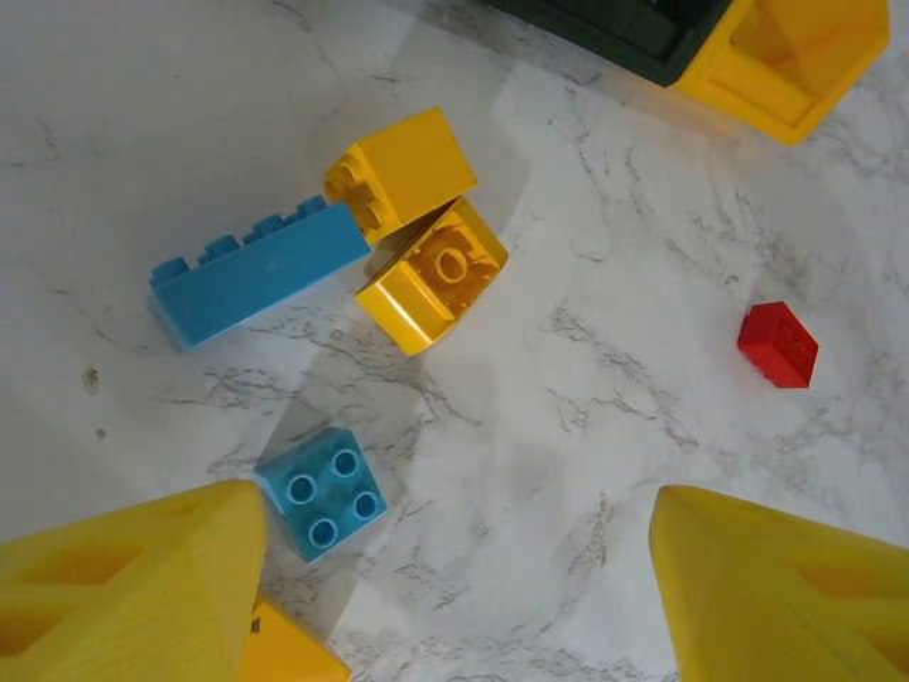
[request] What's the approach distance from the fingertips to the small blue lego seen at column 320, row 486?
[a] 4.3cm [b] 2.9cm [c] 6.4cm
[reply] c
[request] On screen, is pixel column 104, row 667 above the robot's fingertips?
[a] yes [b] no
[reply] b
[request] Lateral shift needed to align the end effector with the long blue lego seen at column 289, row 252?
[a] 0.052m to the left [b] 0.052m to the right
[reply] a
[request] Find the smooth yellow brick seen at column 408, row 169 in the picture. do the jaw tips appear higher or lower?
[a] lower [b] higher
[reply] a
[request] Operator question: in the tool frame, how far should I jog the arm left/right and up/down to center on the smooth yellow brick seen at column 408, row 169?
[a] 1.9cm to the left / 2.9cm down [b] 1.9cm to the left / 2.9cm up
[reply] b
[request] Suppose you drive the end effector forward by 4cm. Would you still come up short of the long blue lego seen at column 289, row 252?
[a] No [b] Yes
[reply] b
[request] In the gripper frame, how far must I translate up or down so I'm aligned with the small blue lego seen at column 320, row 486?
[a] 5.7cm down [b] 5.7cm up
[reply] a
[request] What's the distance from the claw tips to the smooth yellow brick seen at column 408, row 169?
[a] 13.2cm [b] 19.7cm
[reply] a
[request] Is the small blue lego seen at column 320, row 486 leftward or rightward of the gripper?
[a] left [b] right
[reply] a
